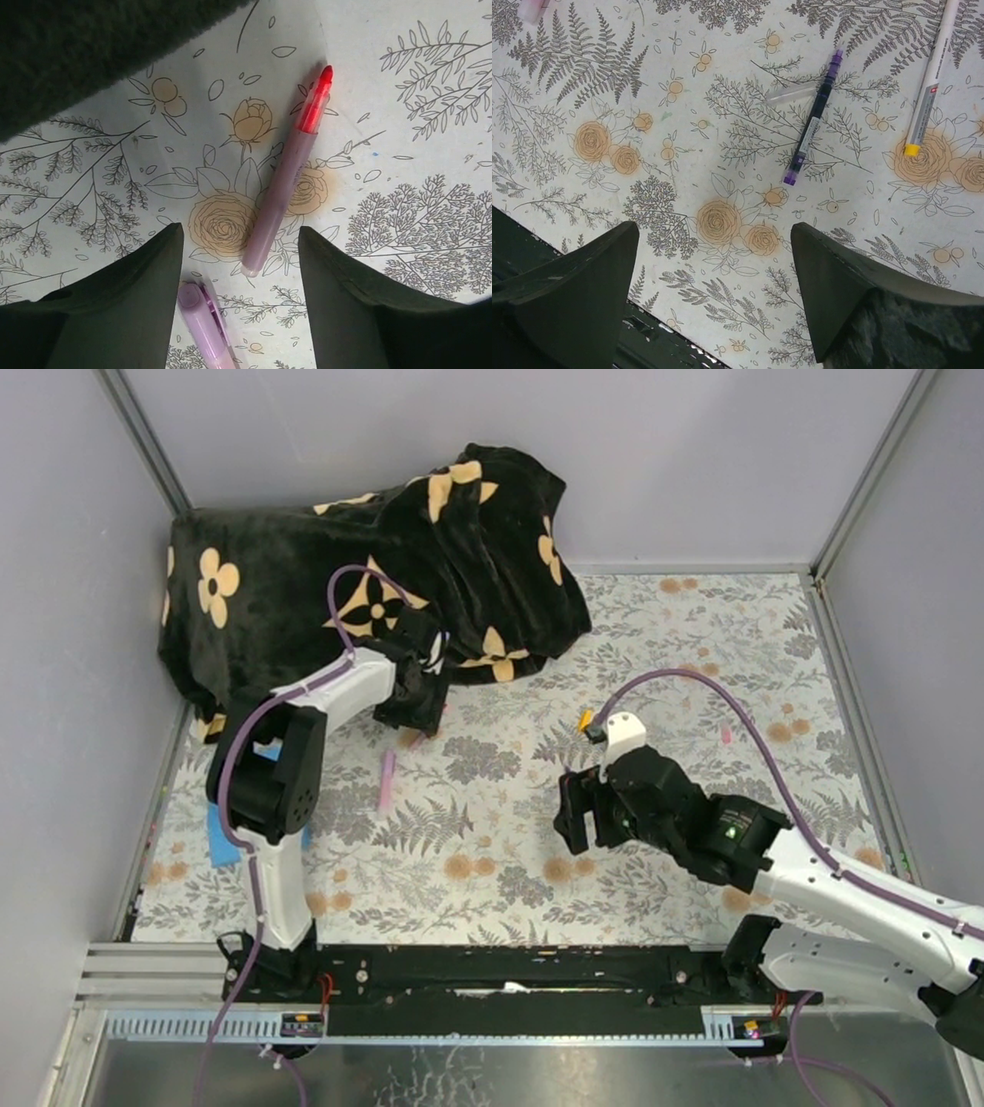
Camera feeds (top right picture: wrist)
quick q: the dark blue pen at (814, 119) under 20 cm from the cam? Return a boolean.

False

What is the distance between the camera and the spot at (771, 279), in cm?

Approximately 28.7 cm.

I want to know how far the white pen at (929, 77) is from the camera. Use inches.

Approximately 10.2 in.

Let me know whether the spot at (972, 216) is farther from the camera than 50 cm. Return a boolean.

False

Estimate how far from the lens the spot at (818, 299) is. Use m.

Approximately 0.112 m.

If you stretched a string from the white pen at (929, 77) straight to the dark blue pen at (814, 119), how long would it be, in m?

Approximately 0.089 m.

